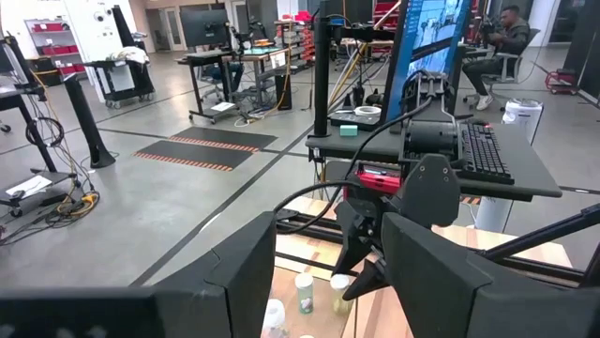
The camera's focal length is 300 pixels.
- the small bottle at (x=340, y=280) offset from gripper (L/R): right 4.6 centimeters
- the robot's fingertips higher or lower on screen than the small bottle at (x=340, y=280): higher
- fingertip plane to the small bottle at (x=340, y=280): 27.5 centimeters
